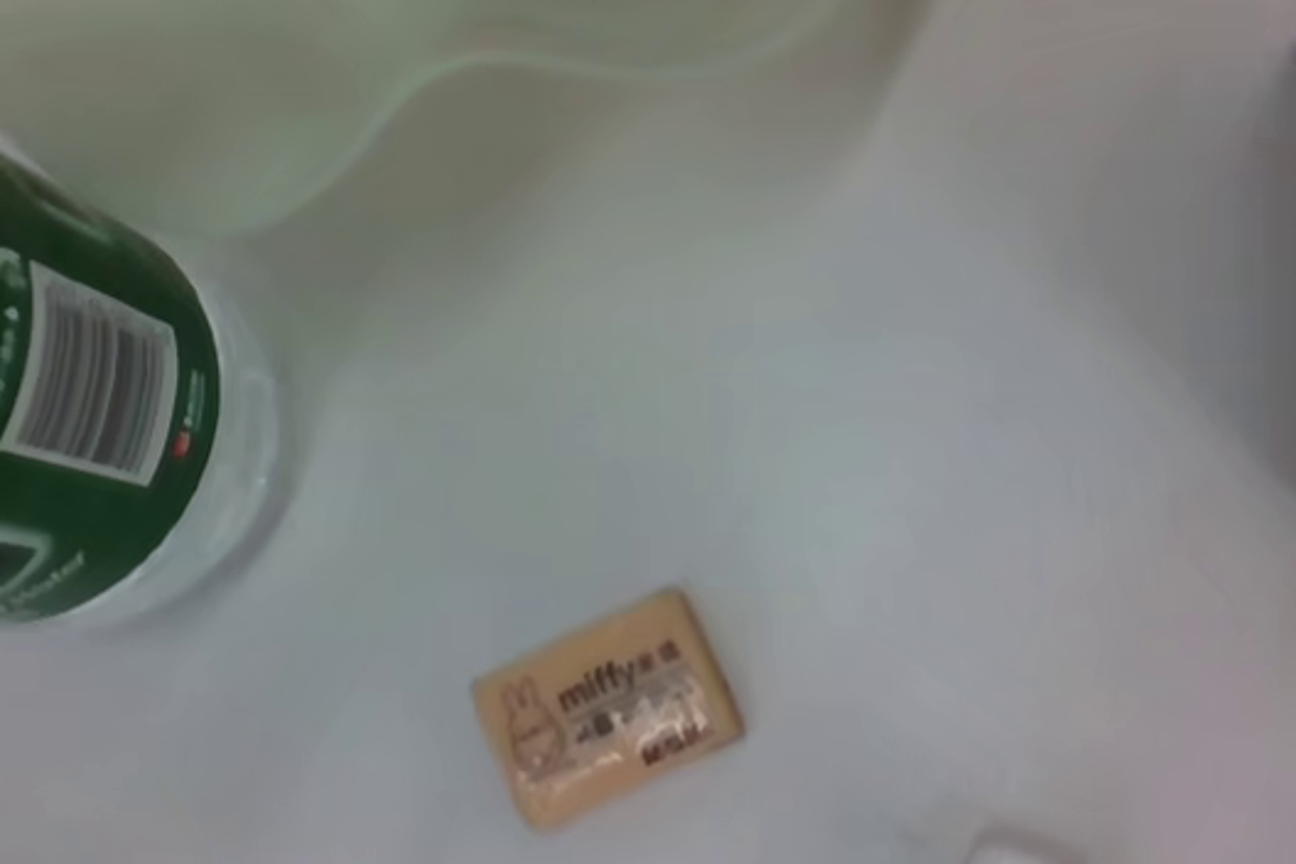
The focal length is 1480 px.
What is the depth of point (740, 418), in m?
0.211
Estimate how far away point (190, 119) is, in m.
0.237
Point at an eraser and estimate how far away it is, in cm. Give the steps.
Location: (609, 708)
Endpoints: (499, 763), (714, 655)
Span in pixels = sqrt((714 - 499)^2 + (763 - 655)^2) = 241 px
Actual span: about 3.2 cm
Depth = focal length * actual span / span in pixels = 1480 * 3.2 / 241 = 19.7 cm
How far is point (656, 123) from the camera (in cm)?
22.2
